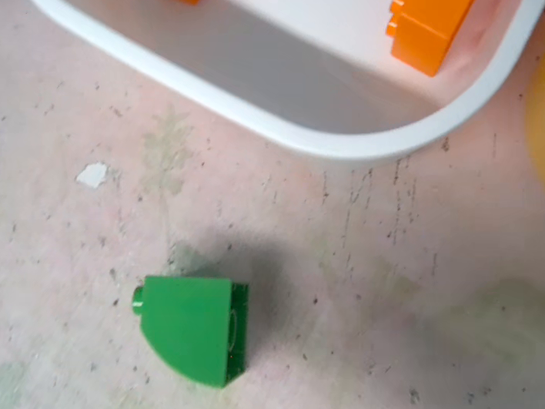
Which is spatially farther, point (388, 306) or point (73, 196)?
point (73, 196)

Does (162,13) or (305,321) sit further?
(162,13)

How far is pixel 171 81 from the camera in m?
0.14

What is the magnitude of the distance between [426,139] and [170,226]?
0.367ft

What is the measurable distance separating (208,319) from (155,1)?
0.13 meters

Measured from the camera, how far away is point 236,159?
0.678ft

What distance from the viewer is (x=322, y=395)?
0.19m

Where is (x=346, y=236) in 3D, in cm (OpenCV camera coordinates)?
(2.9, 1.1, 19.6)

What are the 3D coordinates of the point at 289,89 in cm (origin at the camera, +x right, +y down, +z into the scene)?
(0.8, -4.2, 20.4)

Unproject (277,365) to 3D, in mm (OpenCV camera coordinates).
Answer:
(3, 55, 193)

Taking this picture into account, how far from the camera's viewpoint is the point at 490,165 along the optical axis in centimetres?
19.2

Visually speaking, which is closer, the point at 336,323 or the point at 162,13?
the point at 336,323

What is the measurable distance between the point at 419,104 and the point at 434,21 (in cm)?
3.4

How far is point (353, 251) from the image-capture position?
7.67 inches

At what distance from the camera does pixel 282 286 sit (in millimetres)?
197

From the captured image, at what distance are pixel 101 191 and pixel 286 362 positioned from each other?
9.6 cm

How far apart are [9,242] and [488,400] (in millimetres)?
190

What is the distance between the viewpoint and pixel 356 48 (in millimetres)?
203

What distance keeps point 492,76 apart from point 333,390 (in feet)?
0.38

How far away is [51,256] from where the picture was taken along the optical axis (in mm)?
212

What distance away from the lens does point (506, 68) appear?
5.13 inches
